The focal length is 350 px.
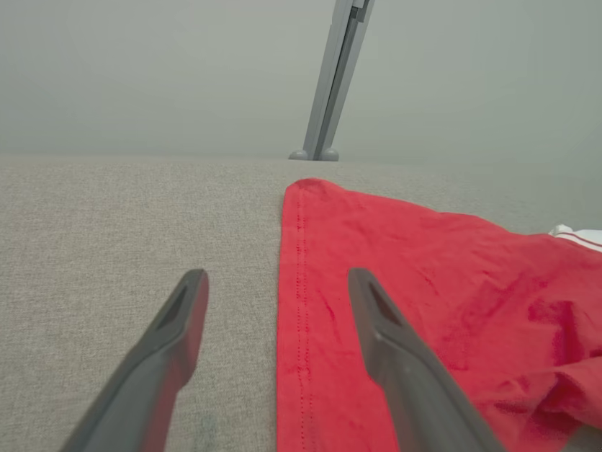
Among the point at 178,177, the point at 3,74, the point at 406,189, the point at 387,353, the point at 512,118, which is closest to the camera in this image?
the point at 387,353

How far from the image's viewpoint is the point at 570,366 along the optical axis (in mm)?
165

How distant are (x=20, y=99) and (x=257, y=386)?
0.58 metres

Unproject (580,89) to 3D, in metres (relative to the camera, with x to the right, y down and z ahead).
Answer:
(0.634, -0.311, 0.831)

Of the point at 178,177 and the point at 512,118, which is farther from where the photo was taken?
the point at 512,118

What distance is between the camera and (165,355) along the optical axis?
72 millimetres

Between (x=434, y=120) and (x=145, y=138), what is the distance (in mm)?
575

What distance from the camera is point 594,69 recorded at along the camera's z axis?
2.653 ft

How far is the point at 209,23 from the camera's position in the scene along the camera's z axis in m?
0.53

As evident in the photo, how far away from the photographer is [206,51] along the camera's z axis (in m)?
0.55

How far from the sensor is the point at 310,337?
0.631ft

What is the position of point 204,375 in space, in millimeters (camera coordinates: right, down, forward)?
(-47, 73, 166)

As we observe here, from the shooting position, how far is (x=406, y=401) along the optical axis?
0.07 metres

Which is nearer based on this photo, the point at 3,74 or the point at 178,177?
the point at 178,177

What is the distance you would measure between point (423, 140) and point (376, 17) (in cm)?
28.3

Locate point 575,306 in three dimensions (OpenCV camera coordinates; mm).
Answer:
(172, 50, 221)

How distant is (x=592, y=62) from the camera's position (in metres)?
0.80

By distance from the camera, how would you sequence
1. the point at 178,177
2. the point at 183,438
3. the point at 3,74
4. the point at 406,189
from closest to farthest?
1. the point at 183,438
2. the point at 178,177
3. the point at 406,189
4. the point at 3,74

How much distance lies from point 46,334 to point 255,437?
11.6cm

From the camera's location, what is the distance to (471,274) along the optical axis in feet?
0.78

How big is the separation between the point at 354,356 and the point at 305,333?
29 millimetres

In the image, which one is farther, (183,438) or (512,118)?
(512,118)

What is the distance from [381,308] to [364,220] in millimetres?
197
